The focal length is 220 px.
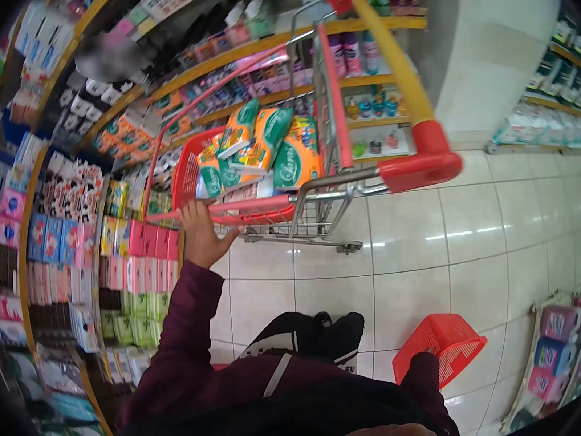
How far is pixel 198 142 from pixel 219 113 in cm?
22.5

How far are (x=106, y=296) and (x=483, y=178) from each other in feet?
8.502

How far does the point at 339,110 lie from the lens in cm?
26.0

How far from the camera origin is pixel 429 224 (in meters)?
0.988

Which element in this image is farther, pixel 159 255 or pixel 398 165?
pixel 159 255

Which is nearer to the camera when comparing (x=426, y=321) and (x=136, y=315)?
(x=426, y=321)

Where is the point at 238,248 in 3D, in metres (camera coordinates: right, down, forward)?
(-0.311, 0.183, 1.301)

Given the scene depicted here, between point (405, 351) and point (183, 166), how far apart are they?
108.7 cm

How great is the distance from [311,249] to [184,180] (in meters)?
0.757

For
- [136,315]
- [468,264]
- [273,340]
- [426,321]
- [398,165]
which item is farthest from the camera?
[136,315]

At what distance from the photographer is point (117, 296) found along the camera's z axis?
44.94 inches

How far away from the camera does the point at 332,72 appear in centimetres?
28.1

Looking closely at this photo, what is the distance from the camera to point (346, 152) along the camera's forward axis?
24.7cm

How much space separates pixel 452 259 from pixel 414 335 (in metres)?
0.461

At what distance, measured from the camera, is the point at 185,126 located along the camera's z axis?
2.802ft

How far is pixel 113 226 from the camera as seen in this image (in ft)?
2.912

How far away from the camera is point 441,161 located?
0.152 metres

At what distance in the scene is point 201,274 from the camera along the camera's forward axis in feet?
1.169

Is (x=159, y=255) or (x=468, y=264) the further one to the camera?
(x=159, y=255)

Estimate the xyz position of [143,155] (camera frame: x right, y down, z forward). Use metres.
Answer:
(-0.788, -0.331, 0.970)

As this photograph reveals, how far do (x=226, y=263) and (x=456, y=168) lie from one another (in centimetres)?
131.6

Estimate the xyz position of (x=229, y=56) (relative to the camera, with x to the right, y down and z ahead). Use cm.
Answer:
(-18.0, -46.4, 50.1)

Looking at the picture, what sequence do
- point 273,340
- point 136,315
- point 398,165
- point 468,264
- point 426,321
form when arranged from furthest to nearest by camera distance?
point 136,315 → point 468,264 → point 426,321 → point 273,340 → point 398,165
